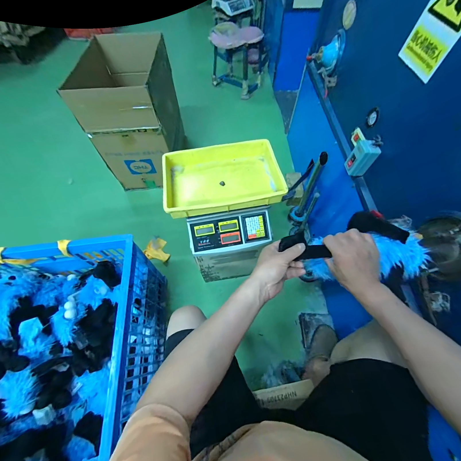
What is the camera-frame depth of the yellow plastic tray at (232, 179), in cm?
67.7
